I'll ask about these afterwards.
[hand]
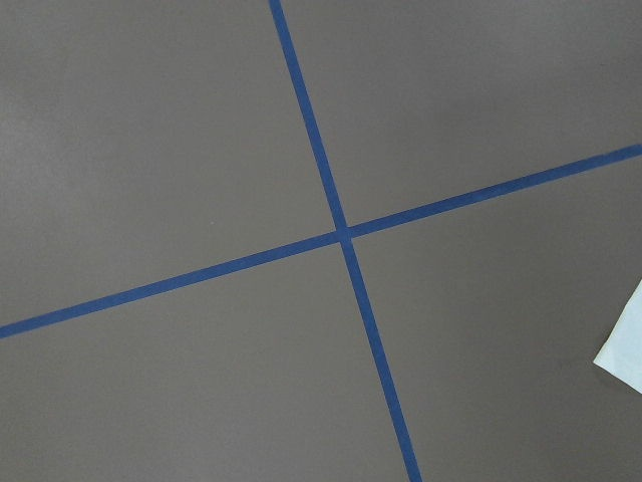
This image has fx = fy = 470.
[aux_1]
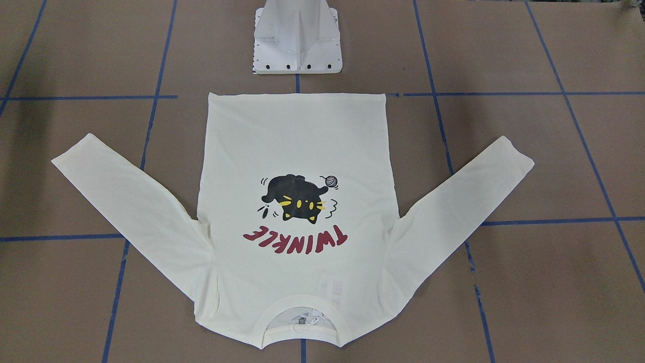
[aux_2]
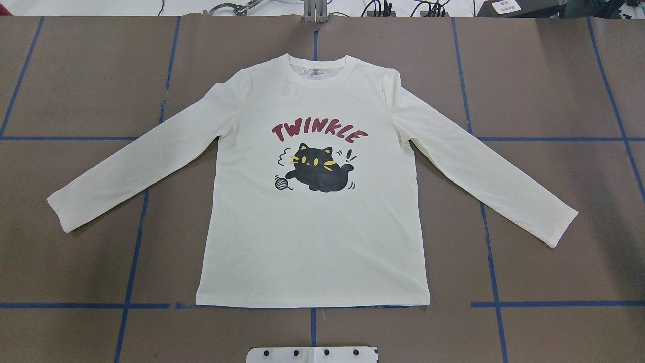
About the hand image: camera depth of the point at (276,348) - 39 centimetres.
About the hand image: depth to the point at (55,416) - 39 centimetres.
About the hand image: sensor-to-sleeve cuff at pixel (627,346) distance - 39 centimetres.
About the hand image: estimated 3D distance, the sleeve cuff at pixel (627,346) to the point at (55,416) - 49 centimetres.
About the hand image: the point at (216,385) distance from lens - 39 centimetres.
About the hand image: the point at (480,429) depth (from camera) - 39 centimetres.
